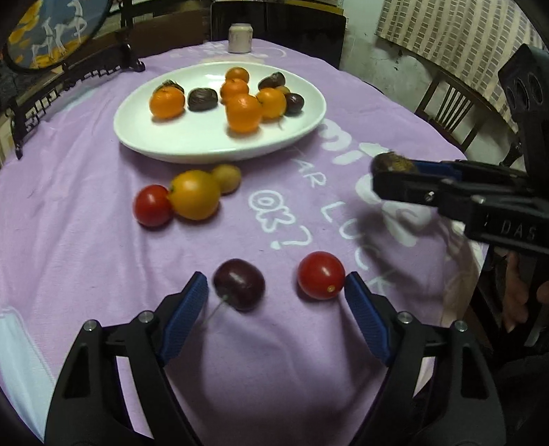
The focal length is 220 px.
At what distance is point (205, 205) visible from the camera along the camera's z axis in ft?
0.46

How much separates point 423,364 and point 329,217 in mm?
141

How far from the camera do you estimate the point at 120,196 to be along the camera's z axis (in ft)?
0.50

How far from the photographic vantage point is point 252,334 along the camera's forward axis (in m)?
0.11

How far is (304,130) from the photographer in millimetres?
175

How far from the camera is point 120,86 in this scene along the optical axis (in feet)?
0.99

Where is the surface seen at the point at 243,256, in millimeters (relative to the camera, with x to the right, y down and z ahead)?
(-21, 23, 144)

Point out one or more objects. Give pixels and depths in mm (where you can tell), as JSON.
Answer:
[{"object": "wooden chair", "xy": [450, 111]}, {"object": "red cherry tomato", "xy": [321, 275], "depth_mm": 116}, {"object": "small yellow-brown fruit", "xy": [227, 178], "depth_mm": 158}, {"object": "dark cherry", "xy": [239, 283], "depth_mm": 111}]

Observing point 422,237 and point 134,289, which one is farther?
point 422,237

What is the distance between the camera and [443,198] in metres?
0.08

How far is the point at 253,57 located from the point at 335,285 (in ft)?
1.73

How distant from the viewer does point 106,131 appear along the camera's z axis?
0.20 meters

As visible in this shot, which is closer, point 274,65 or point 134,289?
point 134,289

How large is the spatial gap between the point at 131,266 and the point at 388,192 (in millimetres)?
179

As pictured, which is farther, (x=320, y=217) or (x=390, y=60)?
(x=390, y=60)

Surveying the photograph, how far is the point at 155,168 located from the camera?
0.18m

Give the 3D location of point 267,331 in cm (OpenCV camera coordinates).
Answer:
(-0.4, 6.5, 11.7)

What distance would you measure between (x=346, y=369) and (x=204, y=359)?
0.278ft
